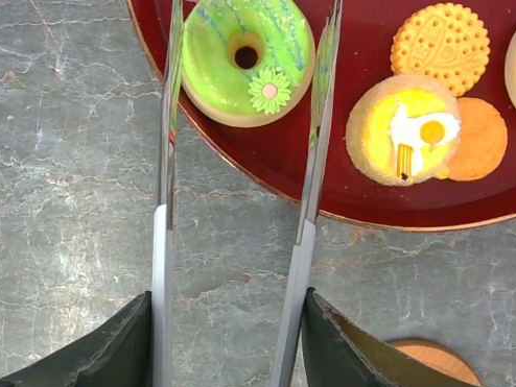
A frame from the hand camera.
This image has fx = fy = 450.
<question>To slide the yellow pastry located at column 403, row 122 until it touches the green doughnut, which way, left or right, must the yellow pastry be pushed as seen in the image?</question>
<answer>left</answer>
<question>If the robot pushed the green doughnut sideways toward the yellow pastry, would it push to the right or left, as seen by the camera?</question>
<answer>right</answer>
